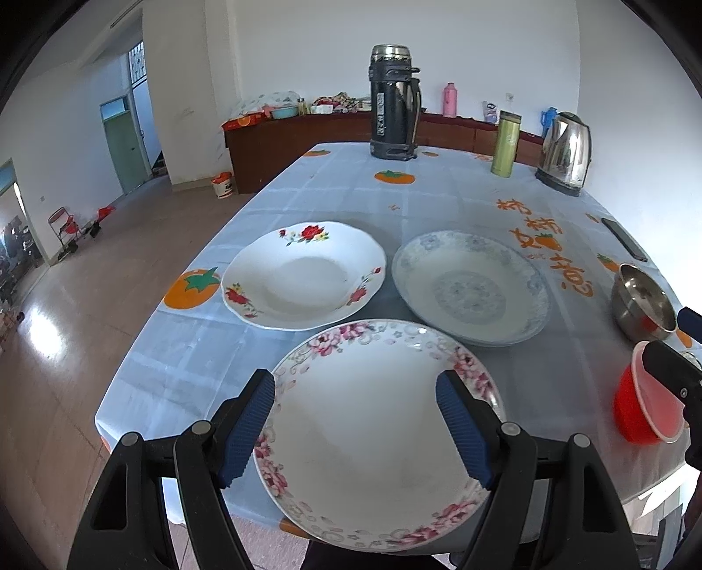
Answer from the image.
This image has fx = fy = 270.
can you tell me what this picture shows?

It shows a gripper reaching over a cloth-covered table in a white-walled room, with plates, bowls, a big dark thermos and a kettle on it.

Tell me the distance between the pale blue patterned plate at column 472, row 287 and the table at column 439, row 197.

25 cm

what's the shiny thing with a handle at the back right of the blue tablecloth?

It's a metal kettle.

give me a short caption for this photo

Plates and kitchenware set out on a table with a light blue tablecloth.

